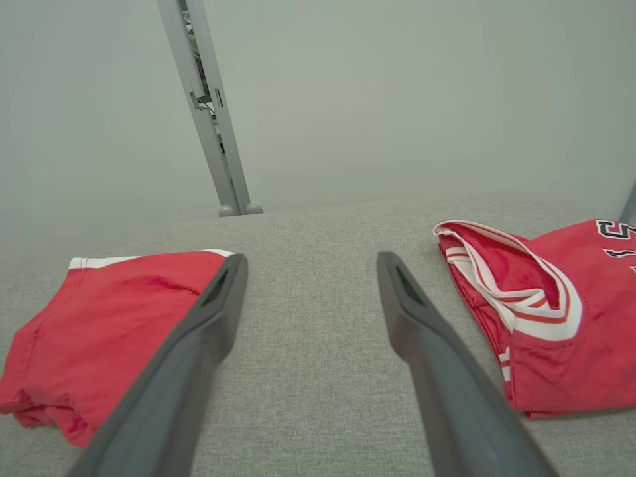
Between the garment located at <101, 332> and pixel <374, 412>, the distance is 20.0 centimetres.
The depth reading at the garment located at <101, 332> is 22.9 centimetres.
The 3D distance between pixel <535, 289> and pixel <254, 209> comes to 65.6 centimetres.
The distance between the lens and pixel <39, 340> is 22.8 centimetres.
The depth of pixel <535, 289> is 23.6 centimetres.
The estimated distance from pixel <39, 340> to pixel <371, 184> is 67.0 centimetres.
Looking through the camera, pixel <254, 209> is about 80.4 centimetres away.
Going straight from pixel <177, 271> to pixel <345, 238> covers 19.0 centimetres.
